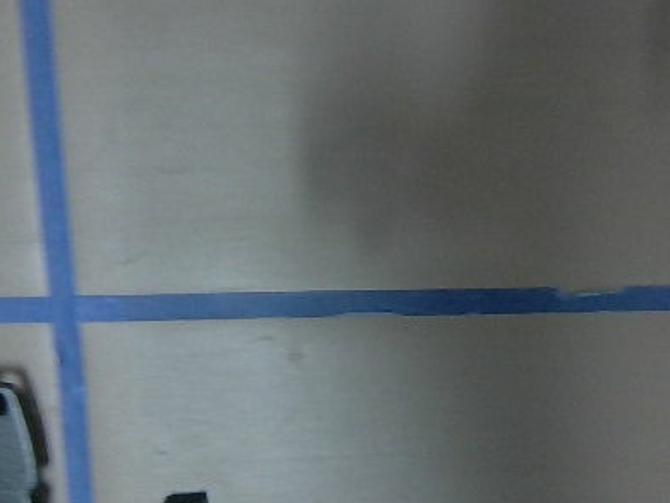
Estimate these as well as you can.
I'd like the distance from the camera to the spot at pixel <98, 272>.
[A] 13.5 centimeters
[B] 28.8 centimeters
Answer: [B]
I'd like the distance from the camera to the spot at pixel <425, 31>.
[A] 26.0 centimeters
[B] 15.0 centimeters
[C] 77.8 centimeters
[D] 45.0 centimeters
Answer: [A]
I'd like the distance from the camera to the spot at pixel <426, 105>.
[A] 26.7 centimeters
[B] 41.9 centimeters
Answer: [A]
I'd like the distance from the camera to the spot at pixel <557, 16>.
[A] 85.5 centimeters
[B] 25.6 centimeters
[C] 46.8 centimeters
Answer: [B]
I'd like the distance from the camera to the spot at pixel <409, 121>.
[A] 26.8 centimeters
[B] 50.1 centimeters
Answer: [A]
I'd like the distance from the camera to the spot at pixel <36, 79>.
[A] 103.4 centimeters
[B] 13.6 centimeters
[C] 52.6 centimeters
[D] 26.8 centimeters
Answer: [D]
